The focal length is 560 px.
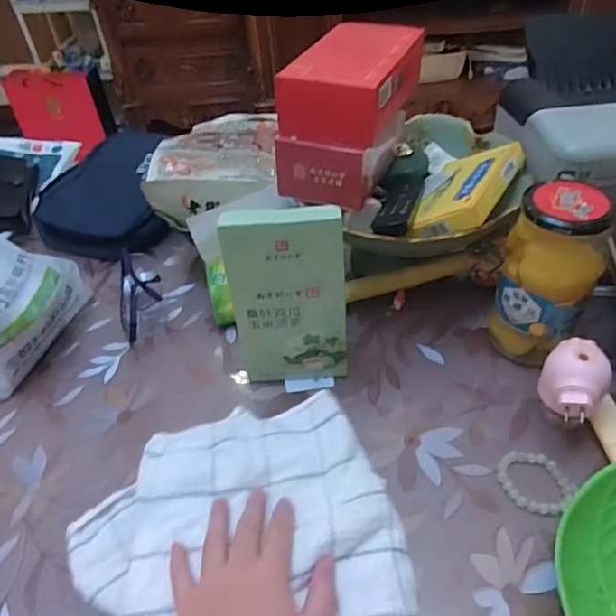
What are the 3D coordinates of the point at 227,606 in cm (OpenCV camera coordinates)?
(-5.8, 21.6, 39.8)

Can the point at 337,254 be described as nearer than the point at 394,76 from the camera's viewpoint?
Yes

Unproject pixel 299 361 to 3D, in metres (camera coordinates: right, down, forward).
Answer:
(-0.009, 0.058, 0.601)

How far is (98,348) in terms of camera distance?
687 millimetres

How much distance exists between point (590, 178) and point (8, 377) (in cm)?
67.7

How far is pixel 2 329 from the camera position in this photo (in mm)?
595

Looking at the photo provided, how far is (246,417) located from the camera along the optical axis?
582mm

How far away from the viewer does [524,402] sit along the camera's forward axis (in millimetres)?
580

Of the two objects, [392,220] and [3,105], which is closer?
[392,220]

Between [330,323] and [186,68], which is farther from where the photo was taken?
[186,68]

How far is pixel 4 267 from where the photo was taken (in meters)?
0.644

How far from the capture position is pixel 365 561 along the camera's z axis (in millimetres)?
451

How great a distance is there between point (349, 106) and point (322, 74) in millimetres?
40

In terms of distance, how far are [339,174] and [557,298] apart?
0.256 meters

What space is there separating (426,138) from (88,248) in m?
0.514

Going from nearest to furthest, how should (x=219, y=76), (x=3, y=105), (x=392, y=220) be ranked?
1. (x=392, y=220)
2. (x=219, y=76)
3. (x=3, y=105)

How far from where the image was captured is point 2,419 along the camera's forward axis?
61.0cm

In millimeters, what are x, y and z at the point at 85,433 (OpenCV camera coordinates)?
(-236, 133, 587)

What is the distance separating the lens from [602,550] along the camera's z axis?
44.8 centimetres

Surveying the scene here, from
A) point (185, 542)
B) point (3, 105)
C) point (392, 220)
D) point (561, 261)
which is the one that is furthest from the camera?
point (3, 105)

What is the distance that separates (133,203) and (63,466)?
0.426m

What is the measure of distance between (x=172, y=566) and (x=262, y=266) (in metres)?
0.270

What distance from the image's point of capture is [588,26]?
0.763m
